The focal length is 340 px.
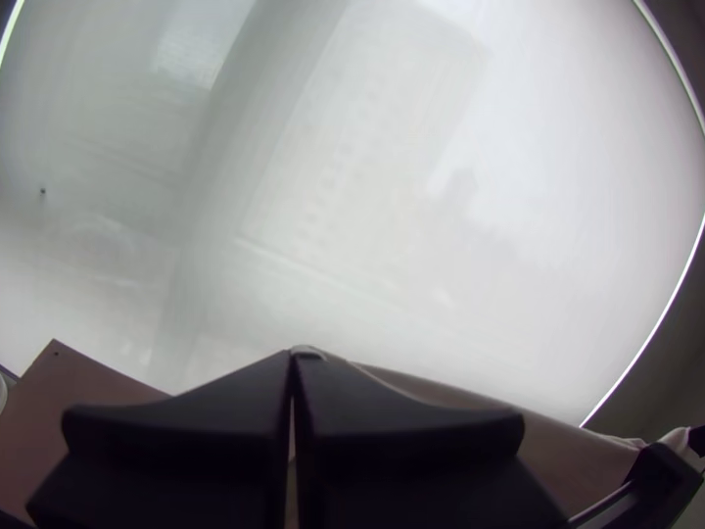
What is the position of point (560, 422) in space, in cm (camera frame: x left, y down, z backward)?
(-68.7, 48.1, -83.9)

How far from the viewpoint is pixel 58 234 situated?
0.42 m

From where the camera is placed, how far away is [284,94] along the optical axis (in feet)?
1.38

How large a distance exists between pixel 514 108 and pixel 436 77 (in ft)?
0.49

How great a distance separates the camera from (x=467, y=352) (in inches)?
25.26

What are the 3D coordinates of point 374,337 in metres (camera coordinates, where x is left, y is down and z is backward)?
(-0.041, 0.128, -0.588)

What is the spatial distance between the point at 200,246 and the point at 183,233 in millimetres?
33

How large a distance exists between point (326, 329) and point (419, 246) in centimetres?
20.8

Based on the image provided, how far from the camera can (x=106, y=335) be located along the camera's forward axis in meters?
0.50

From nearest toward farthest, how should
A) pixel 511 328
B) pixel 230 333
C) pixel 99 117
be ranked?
pixel 99 117, pixel 230 333, pixel 511 328

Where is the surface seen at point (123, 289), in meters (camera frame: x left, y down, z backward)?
(0.385, 0.042, -0.478)

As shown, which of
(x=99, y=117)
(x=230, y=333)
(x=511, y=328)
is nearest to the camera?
(x=99, y=117)

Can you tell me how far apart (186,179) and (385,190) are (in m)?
0.29

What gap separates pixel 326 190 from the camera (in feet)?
1.58

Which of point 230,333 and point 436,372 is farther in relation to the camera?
point 436,372

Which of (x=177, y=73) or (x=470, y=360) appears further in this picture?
(x=470, y=360)

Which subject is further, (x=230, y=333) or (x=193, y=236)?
(x=230, y=333)

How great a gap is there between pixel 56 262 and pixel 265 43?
1.704ft

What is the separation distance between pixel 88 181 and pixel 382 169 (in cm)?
46.3

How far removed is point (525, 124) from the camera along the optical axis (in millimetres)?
489

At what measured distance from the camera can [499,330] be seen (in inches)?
25.09

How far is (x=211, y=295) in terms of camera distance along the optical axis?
50.9 centimetres

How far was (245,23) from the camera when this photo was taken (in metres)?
0.37
